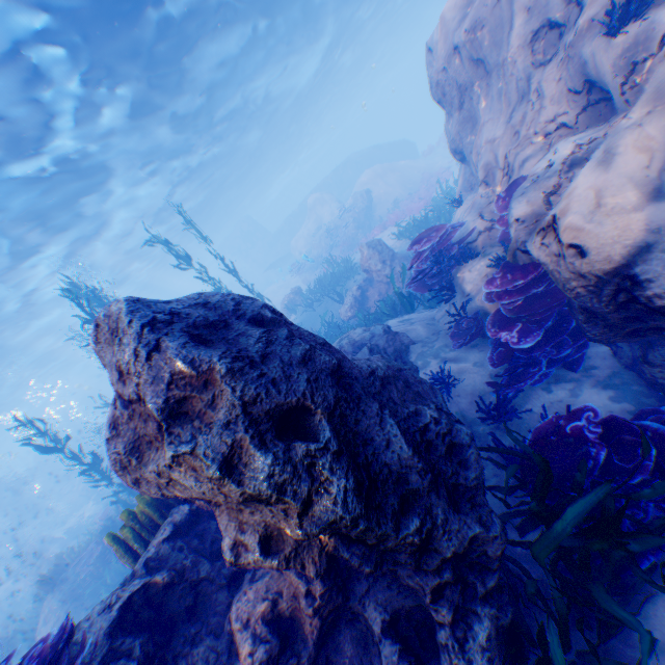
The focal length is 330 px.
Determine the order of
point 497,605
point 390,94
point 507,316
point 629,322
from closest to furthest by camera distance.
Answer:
1. point 497,605
2. point 629,322
3. point 507,316
4. point 390,94

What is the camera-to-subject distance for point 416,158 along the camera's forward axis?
38.2m

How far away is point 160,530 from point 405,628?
3.00 metres

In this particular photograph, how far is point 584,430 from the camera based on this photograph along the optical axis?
332 centimetres

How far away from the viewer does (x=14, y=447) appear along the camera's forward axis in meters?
66.6

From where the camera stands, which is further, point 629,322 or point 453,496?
point 629,322

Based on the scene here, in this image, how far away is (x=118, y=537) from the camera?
4.29 m

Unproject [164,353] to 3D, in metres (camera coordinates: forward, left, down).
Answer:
(2.60, 1.31, 0.17)

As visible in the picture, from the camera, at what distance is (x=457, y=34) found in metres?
7.38

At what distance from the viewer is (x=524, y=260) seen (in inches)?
189

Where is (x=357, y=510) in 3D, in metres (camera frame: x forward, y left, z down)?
(2.31, -0.18, 1.24)

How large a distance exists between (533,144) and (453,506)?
658 cm

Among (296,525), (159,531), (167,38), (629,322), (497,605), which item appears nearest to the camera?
(296,525)

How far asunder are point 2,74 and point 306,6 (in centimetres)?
1653

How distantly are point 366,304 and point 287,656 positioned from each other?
11.8m

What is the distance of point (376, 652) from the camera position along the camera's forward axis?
298 cm

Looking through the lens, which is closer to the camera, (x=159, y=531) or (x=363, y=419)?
(x=363, y=419)

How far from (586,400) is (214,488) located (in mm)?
4900

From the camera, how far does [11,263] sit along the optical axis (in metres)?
16.6

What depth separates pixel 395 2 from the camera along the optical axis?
98.0 feet

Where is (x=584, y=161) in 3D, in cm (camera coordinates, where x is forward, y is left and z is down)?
(457, -347, -235)

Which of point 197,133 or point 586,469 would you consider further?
point 197,133

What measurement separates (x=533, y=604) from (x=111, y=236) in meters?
28.0
